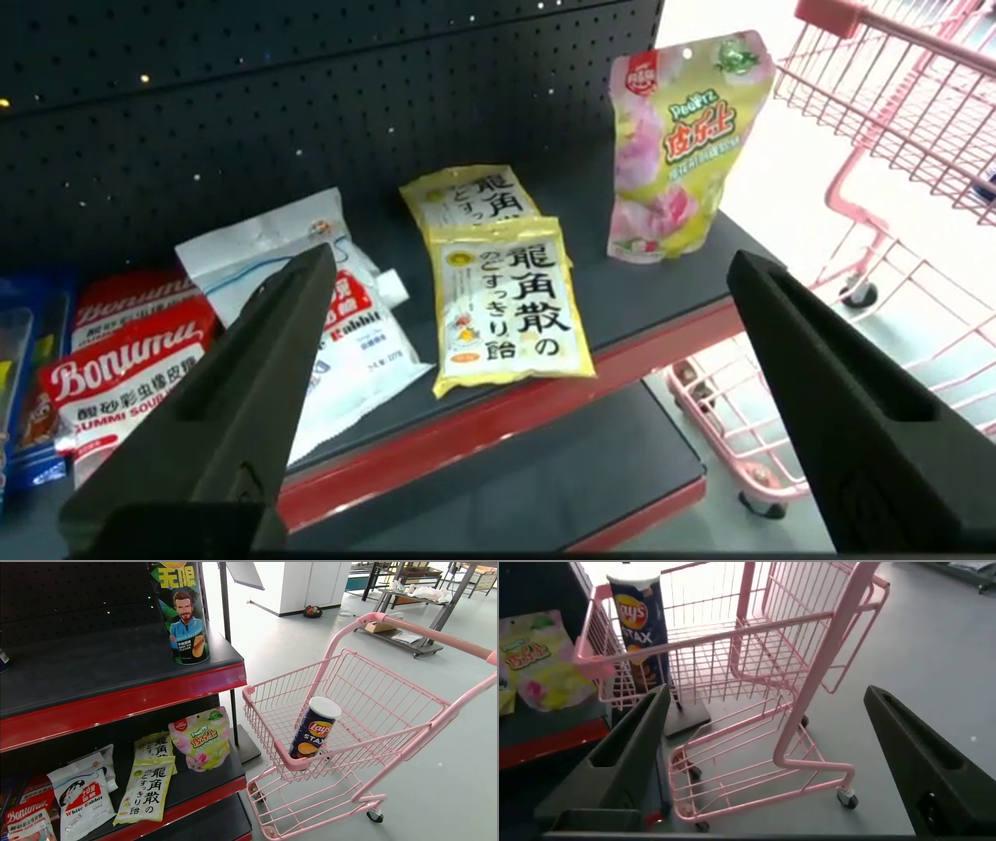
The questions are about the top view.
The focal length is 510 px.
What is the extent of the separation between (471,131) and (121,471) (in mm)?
555

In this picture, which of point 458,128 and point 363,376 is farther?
point 458,128

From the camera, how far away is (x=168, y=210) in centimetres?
49.7

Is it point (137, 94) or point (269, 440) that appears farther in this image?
point (137, 94)

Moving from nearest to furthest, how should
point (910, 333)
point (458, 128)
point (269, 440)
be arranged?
point (269, 440)
point (458, 128)
point (910, 333)

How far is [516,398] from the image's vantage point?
1.379ft

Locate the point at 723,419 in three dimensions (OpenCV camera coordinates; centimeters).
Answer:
(40.8, 23.3, 91.5)

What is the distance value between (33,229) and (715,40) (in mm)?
624

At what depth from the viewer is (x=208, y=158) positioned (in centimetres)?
48.0

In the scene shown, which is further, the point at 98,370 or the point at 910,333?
the point at 910,333

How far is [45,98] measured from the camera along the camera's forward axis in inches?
15.69

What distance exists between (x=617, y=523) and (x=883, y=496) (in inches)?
29.19

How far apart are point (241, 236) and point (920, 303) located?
141.9 centimetres

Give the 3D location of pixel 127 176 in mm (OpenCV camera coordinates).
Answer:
(-332, -102, 460)

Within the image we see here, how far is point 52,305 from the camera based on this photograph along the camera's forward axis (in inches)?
17.96

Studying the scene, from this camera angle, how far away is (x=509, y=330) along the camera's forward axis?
43.3cm

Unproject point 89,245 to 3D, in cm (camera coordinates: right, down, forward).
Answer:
(-38.5, -4.1, 48.6)

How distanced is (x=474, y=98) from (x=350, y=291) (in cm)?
26.4

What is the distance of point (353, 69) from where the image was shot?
48.4cm

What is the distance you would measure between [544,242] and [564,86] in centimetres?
21.3

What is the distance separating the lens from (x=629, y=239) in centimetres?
50.9

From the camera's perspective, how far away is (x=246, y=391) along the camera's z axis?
8.4 cm

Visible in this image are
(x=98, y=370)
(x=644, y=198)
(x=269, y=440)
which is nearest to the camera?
(x=269, y=440)
